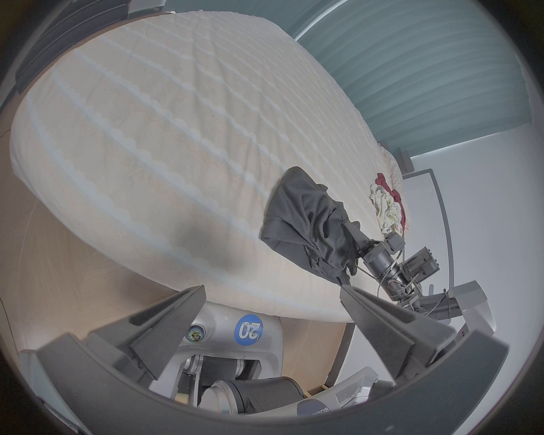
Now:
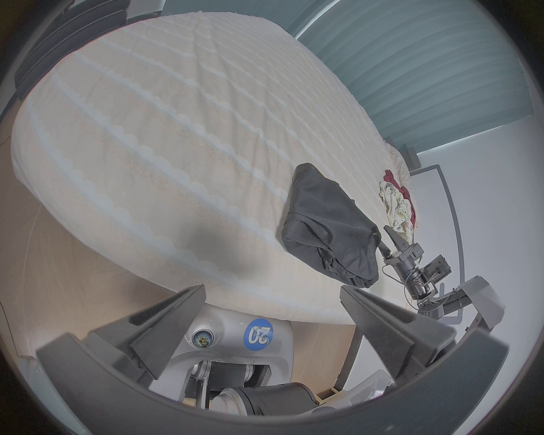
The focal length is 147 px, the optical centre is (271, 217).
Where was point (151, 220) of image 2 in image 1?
[149, 219]
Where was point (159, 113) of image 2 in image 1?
[157, 117]
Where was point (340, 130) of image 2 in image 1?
[333, 134]
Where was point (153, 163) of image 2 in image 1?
[151, 166]
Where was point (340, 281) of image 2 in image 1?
[327, 279]
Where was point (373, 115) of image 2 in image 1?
[368, 119]
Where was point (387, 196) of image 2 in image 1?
[378, 199]
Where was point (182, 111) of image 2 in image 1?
[179, 116]
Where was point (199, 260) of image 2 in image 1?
[193, 257]
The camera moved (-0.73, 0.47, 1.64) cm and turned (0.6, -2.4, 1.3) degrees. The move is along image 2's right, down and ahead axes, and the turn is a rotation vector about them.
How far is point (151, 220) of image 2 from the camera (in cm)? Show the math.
In image 1: (149, 219)
Lens distortion: too large to triangulate
Estimated depth ~ 13.6 cm
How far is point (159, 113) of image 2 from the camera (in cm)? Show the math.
In image 1: (157, 117)
Lens distortion: too large to triangulate
Estimated depth ~ 15.1 cm
